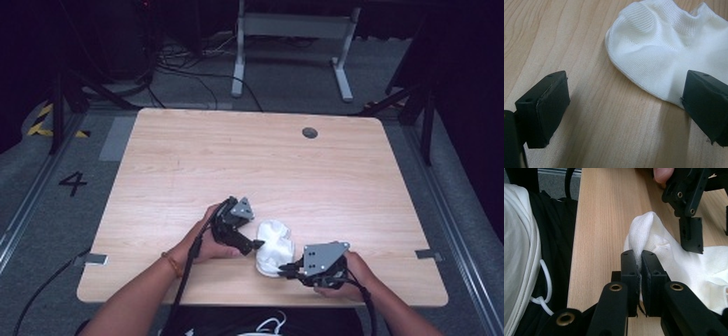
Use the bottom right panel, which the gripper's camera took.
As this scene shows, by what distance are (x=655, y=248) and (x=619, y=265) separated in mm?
56

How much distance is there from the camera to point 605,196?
20.8 centimetres

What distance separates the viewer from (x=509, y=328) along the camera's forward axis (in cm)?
17.6

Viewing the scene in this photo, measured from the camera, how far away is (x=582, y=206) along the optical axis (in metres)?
0.194

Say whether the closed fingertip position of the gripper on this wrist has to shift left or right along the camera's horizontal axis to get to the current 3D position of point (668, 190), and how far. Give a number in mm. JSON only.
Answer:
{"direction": "right", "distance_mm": 41}

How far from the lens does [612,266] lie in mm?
158

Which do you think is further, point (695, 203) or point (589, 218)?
point (589, 218)

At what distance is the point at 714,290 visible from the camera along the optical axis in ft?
0.424

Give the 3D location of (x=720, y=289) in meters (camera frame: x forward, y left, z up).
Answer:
(0.125, -0.090, -0.032)

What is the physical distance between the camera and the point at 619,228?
0.183 m

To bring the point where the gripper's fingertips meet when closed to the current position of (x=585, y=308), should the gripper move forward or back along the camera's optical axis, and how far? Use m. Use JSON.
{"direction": "forward", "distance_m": 0.023}

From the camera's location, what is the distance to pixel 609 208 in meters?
0.197

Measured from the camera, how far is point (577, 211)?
189 millimetres

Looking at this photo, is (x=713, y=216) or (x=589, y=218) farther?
(x=713, y=216)

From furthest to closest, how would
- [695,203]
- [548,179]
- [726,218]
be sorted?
1. [548,179]
2. [726,218]
3. [695,203]

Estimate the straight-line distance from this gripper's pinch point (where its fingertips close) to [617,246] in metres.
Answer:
0.061

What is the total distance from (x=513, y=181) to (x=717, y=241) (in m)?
0.388

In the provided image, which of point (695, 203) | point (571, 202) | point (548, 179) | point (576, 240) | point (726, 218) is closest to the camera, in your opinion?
point (695, 203)

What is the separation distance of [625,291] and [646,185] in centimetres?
20.8

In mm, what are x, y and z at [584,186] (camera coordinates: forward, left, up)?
(213, 43, 91)

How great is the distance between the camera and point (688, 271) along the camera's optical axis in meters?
0.154

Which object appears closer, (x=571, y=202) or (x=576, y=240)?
(x=576, y=240)

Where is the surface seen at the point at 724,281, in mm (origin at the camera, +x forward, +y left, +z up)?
(141, -105, -29)

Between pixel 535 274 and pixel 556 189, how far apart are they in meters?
1.054

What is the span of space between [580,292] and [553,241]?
117 mm

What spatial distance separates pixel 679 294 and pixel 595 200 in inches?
6.81

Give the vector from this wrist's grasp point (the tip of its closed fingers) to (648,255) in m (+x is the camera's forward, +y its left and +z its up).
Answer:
(-0.019, -0.005, 0.004)
